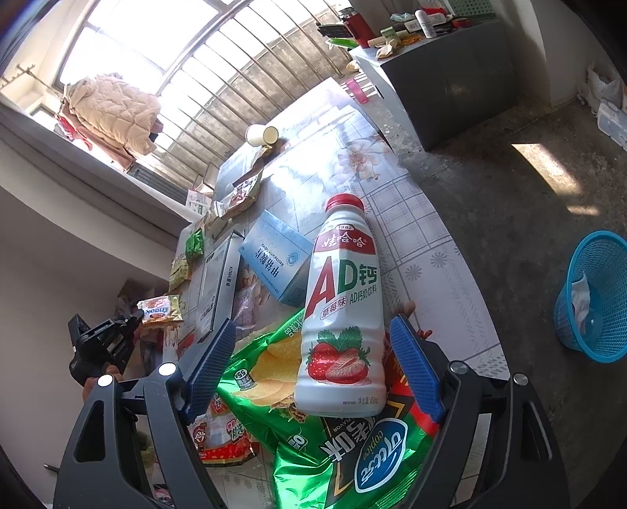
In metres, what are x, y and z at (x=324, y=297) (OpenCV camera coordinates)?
(0.008, 0.027, 0.167)

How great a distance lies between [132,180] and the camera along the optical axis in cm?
89.0

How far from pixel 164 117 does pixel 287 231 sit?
2154 millimetres

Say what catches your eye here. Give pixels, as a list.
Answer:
- small orange snack packet [160, 310]

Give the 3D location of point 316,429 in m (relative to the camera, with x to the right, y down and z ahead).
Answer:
(0.003, 0.140, 0.162)

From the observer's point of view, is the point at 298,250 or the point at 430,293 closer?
the point at 430,293

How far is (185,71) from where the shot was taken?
1.26m

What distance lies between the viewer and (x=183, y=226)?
1202 mm

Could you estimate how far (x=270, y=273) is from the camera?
10.34 inches

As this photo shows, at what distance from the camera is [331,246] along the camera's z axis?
0.19 m

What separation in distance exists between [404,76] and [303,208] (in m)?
0.62

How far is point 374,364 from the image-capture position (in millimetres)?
140

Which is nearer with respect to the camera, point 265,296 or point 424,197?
point 424,197

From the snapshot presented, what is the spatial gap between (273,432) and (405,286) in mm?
172

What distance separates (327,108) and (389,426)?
624mm

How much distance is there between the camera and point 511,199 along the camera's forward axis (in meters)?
0.53

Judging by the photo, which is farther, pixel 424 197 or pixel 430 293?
pixel 424 197

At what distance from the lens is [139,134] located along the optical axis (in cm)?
114.7
